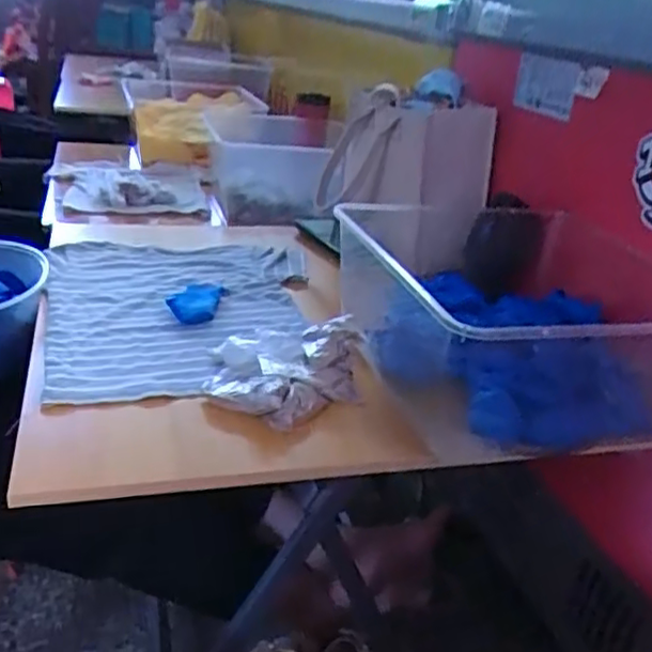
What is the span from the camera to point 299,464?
56.9 cm

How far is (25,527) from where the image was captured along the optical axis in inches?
30.29

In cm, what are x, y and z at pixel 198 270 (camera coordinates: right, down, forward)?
(-17.6, -7.6, 94.9)

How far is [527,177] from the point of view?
116.4 cm

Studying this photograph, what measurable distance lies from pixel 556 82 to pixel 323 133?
118.2cm

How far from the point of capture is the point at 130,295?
0.827m

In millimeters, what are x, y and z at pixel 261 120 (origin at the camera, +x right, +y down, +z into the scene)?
(-213, -679, 2265)

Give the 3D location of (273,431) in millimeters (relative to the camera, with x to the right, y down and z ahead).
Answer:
(-47, 93, 604)

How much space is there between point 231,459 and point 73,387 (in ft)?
0.582

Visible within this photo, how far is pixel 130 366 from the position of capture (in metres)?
0.682

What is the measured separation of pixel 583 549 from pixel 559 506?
77mm

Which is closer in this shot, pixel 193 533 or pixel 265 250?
pixel 193 533

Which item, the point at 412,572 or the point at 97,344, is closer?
the point at 97,344

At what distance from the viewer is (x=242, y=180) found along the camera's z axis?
1.574 meters

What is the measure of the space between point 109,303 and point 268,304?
19.2 centimetres

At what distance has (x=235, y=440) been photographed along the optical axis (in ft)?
1.924

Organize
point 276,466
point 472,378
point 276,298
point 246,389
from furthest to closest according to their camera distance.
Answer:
point 276,298 > point 472,378 > point 246,389 > point 276,466

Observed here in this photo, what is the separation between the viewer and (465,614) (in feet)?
3.686

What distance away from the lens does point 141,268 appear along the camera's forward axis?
36.38 inches

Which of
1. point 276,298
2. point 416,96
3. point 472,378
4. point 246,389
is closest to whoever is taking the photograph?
point 246,389

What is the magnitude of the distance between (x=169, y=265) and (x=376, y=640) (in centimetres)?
62.2

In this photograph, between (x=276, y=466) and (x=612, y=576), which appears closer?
(x=276, y=466)

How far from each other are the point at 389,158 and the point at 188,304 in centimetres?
50.4
